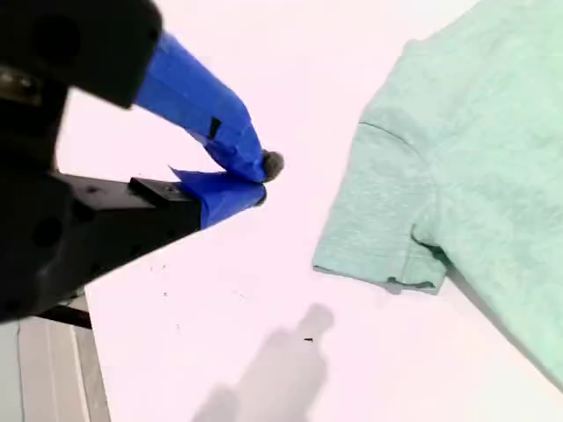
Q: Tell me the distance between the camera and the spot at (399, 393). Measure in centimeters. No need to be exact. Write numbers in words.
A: Sixteen centimetres
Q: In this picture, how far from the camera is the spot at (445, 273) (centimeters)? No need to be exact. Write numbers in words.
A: Seventeen centimetres
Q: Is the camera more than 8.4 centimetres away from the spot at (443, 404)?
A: Yes
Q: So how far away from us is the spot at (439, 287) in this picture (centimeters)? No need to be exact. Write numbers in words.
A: Sixteen centimetres
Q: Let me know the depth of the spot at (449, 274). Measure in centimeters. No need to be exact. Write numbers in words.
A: Seventeen centimetres
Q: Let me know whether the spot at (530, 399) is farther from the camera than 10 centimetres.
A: Yes
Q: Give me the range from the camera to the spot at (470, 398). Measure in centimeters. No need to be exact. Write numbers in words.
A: Fifteen centimetres
